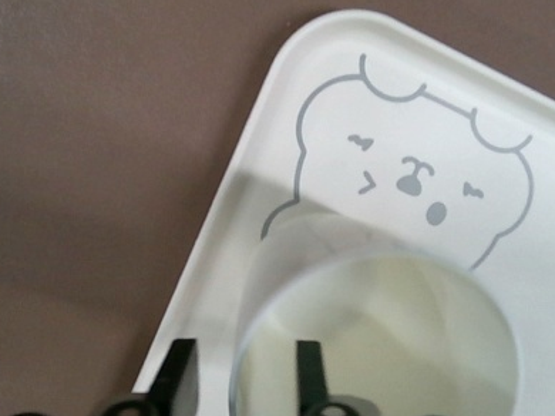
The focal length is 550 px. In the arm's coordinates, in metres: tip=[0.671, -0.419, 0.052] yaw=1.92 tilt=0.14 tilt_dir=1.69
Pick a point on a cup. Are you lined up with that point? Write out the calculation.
Cup: at (414, 339)
Going straight down, the gripper lands at: (244, 391)
Error right in the image ≈ 0.063 m
Error up in the image ≈ 0.001 m
Image right, in the arm's axes = (cos(yaw), sin(yaw)) = (cos(1.92), sin(1.92)) = (-0.342, 0.940)
Image up, in the arm's axes = (-sin(yaw), cos(yaw)) = (-0.940, -0.342)
Move = error right × image right + error up × image up = 0.063 × (-0.342, 0.940) + 0.001 × (-0.940, -0.342) = (-0.022, 0.059) m
Target = tip + move = (0.671, -0.419) + (-0.022, 0.059) = (0.649, -0.360) m
Length of the move = √((-0.022)² + 0.059²) = 0.063 m
Lined up (within 0.02 m)? 0.063 ≥ 0.02, so no
